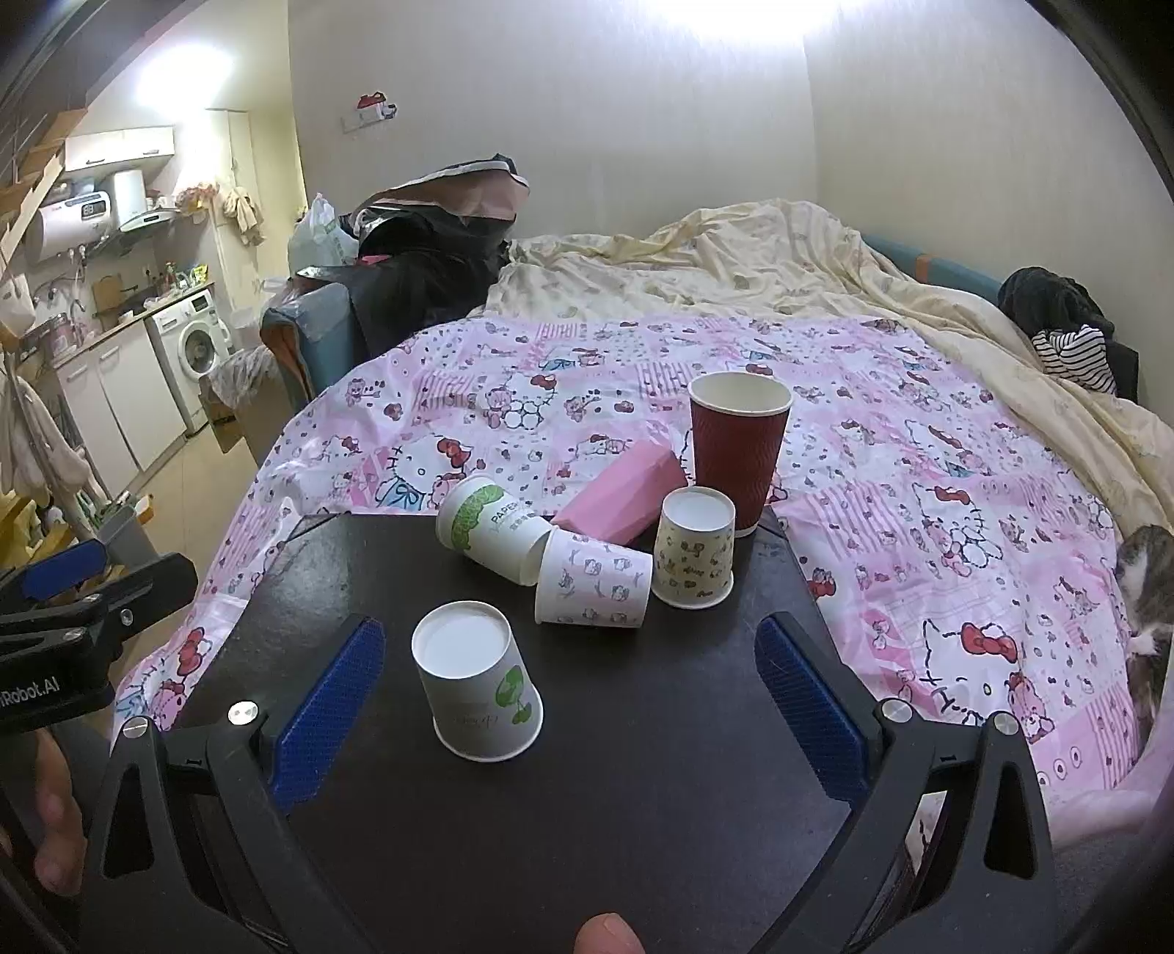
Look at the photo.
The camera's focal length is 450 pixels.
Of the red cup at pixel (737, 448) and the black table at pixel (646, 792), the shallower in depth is the black table.
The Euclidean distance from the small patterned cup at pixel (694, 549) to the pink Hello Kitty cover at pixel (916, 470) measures 13.1 in.
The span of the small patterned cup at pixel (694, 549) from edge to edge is 2.3 in.
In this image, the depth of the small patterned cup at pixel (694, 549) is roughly 11.7 in.
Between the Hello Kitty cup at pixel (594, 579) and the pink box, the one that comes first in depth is the Hello Kitty cup.
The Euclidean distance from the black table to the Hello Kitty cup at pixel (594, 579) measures 5.4 in.
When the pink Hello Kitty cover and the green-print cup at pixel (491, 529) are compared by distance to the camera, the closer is the green-print cup.
